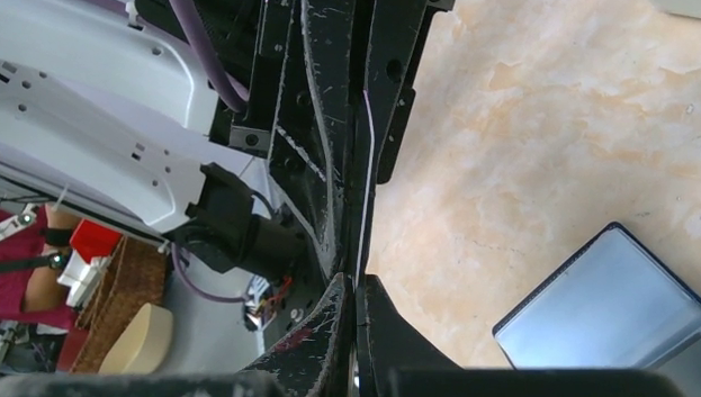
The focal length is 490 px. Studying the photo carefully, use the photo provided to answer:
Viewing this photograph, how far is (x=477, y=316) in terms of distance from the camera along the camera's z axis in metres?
0.331

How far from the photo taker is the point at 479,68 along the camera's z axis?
45.0 cm

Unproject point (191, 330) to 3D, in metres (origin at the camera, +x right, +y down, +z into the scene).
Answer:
(-0.231, 0.193, 0.715)

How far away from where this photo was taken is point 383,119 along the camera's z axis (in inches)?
7.22

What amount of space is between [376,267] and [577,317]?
0.695 feet

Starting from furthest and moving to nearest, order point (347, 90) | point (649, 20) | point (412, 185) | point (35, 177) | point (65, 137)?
1. point (35, 177)
2. point (412, 185)
3. point (65, 137)
4. point (649, 20)
5. point (347, 90)

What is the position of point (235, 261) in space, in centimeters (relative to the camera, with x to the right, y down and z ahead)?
(-11.8, 6.6, 50.8)

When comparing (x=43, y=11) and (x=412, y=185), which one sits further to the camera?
(x=412, y=185)

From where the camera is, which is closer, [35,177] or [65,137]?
[65,137]

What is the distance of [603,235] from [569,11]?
0.702ft

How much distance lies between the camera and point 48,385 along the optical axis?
0.033 metres

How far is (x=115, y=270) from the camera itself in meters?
0.906

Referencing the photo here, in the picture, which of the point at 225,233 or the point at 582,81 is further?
the point at 225,233

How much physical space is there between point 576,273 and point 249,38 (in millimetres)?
225

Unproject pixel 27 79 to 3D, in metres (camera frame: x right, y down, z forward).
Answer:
(-0.236, -0.087, 0.367)

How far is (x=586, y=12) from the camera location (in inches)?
14.66

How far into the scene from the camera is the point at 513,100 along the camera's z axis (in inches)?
15.59

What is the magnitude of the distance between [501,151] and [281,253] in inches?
10.34

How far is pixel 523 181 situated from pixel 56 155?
364 millimetres

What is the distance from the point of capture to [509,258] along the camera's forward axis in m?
0.331

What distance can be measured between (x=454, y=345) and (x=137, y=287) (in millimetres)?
652

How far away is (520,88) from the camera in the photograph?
0.397 metres

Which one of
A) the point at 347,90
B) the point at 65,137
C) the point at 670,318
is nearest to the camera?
the point at 347,90
